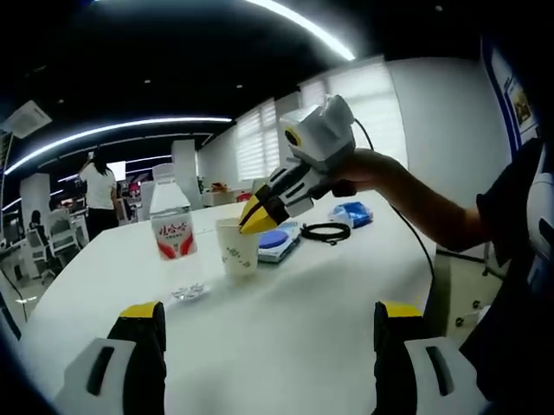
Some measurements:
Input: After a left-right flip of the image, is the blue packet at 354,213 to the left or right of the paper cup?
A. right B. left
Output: B
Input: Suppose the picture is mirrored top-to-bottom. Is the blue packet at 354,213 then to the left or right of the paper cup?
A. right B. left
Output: A
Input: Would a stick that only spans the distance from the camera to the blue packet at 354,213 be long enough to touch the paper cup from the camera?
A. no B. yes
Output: B
